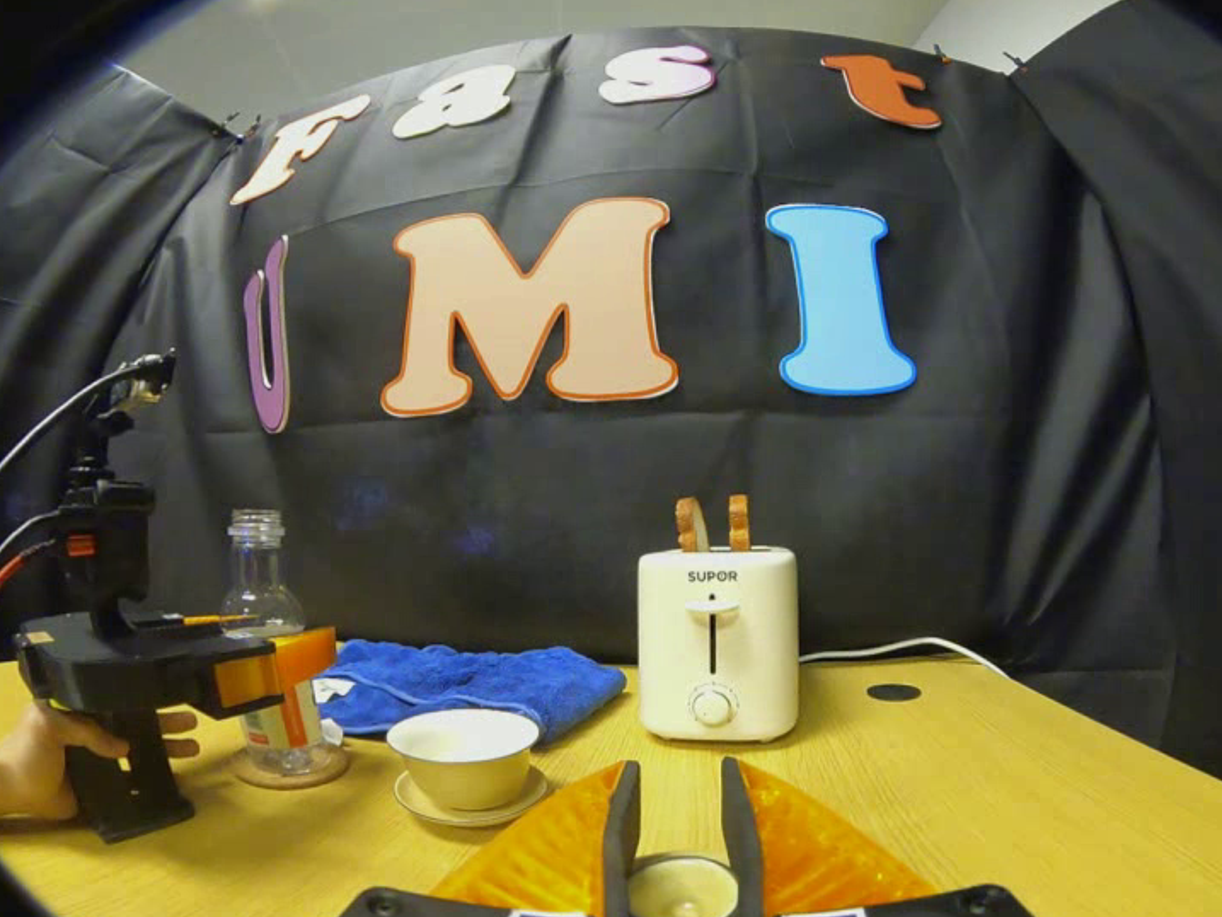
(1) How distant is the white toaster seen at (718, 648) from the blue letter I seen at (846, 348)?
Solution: Approx. 43.8 centimeters.
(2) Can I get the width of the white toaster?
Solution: Approx. 12.4 centimeters.
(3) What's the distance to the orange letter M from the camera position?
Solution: Approx. 60.3 centimeters.
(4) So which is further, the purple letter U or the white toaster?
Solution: The purple letter U.
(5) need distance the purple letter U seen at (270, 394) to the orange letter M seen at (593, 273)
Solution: Approx. 51.3 centimeters.
